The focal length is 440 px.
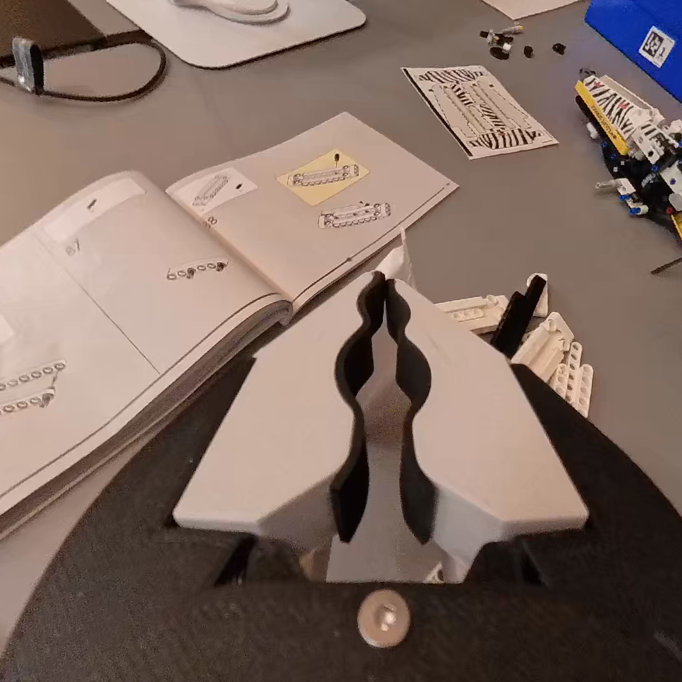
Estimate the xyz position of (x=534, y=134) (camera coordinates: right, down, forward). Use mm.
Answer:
(192, -203, 399)

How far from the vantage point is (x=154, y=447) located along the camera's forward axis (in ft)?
0.265

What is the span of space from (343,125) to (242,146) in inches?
3.54

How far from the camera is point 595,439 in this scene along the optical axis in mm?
73

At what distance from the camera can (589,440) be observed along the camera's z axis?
0.240 feet

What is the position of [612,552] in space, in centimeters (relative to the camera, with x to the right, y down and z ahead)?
(3.8, 2.9, 5.8)

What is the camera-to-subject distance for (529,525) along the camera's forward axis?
0.062 metres

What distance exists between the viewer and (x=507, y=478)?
0.226 feet

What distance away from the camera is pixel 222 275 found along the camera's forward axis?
241 mm

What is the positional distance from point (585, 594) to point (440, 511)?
23mm

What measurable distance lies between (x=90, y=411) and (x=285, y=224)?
0.158 metres

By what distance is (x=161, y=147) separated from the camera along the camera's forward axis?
337 millimetres

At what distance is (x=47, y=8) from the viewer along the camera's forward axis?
0.415 metres

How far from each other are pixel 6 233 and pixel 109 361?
12.7cm

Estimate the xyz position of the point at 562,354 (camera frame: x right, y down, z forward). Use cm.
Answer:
(14.3, 0.8, 26.6)

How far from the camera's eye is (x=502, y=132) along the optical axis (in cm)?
39.7
